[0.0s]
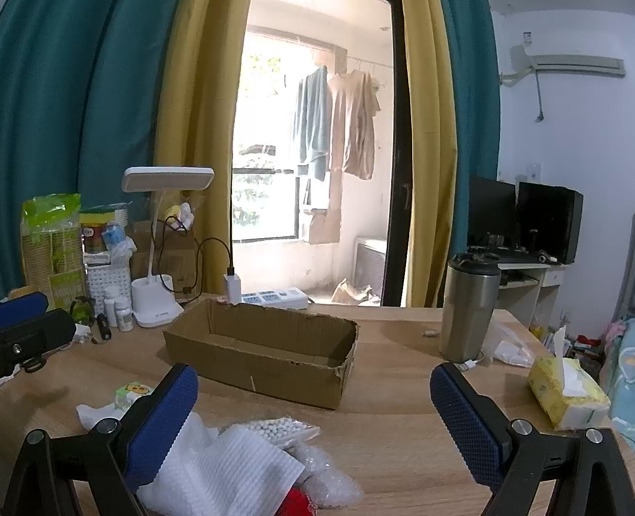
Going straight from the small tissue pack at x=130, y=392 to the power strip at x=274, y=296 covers 386mm.
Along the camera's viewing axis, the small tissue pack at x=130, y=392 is 266mm out.
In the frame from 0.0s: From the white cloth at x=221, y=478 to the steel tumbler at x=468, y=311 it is 383mm.
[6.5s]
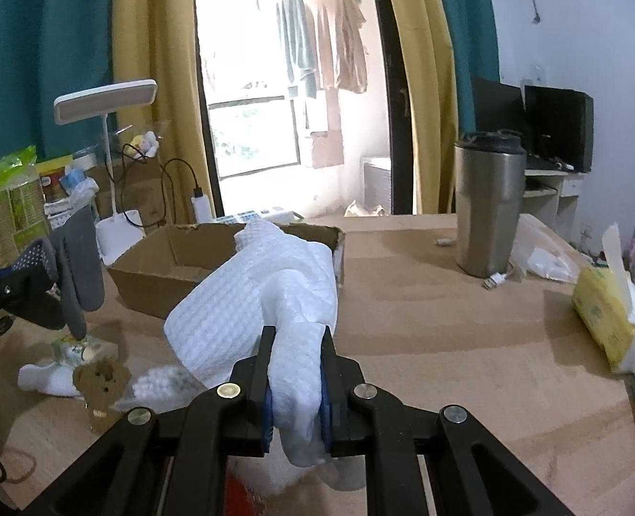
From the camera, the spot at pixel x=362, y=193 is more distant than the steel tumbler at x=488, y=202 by 2431mm.
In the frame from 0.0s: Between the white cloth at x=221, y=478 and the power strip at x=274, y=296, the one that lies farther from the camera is the power strip.
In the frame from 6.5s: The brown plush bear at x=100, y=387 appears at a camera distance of 170mm.
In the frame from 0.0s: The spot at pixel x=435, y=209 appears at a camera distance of 1045mm.
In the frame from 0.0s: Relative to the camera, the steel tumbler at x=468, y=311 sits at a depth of 393mm.
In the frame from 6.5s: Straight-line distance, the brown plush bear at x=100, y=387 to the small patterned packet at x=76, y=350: 65mm.
